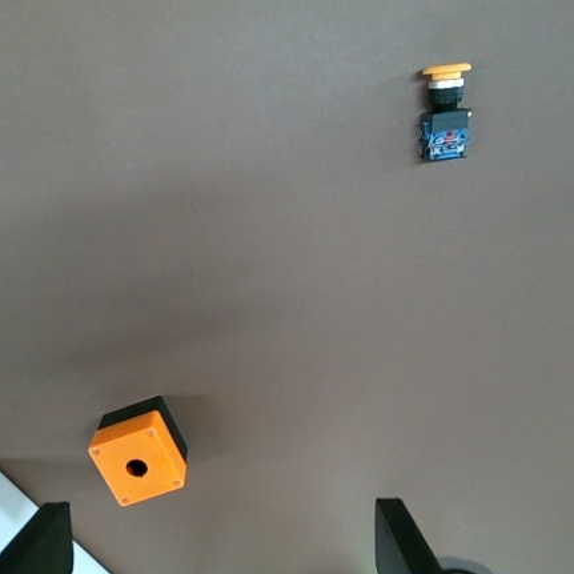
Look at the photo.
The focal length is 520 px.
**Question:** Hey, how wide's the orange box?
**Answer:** Around 89mm across.

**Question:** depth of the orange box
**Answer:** Its depth is about 506mm.

